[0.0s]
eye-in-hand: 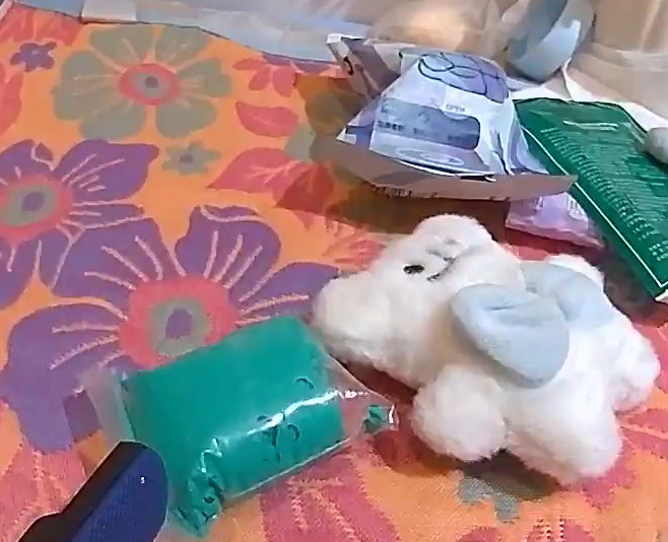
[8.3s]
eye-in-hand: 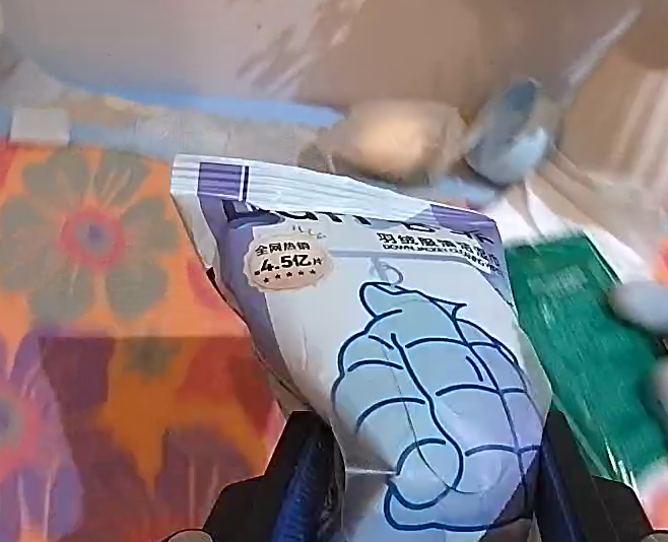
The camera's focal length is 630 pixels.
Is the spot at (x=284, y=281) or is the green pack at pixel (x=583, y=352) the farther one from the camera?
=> The green pack at pixel (x=583, y=352)
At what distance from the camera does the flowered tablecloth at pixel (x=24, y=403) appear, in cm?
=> 22.8 cm
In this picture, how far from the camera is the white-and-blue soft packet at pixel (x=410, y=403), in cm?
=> 9.8 cm
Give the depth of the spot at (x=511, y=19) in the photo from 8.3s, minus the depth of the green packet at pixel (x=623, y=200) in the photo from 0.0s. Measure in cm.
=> 14.8 cm
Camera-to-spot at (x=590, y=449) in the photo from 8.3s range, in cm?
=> 22.2 cm
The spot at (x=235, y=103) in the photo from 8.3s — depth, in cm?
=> 41.1 cm
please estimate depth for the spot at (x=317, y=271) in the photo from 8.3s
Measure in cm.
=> 12.1 cm
